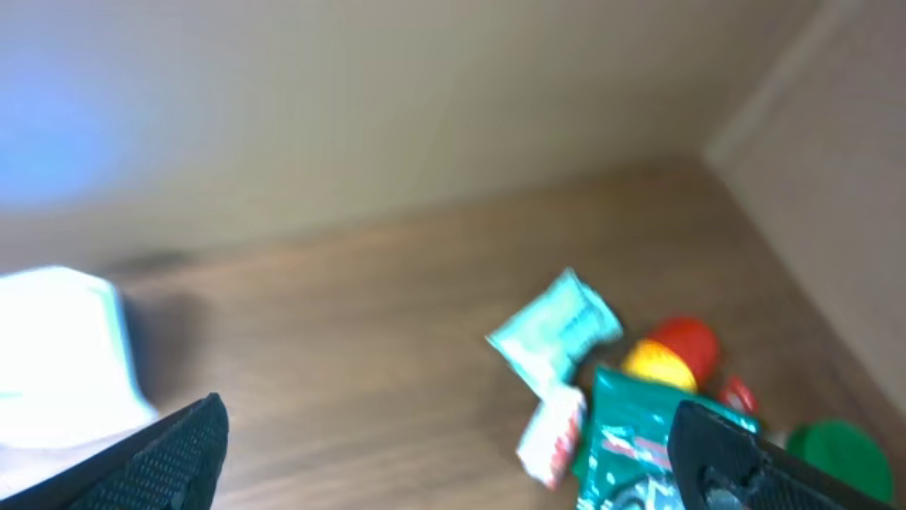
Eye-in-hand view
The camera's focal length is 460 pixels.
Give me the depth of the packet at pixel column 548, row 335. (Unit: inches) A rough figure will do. About 18 inches.
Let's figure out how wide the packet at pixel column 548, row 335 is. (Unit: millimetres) About 77 millimetres.
